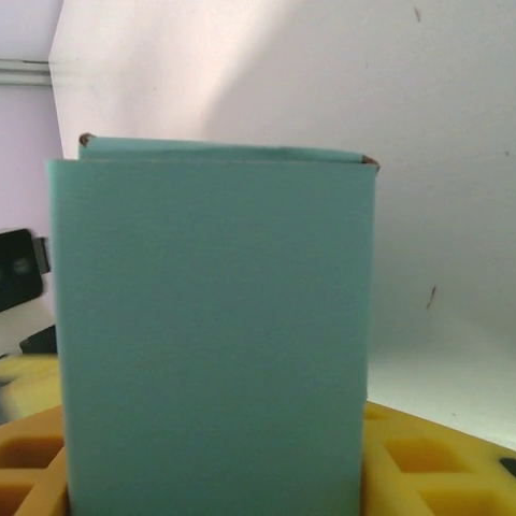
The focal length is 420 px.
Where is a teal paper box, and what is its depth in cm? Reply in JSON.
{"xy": [212, 263], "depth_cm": 5.6}
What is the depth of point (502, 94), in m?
0.094
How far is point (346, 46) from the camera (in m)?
0.131
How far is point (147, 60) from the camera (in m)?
0.277
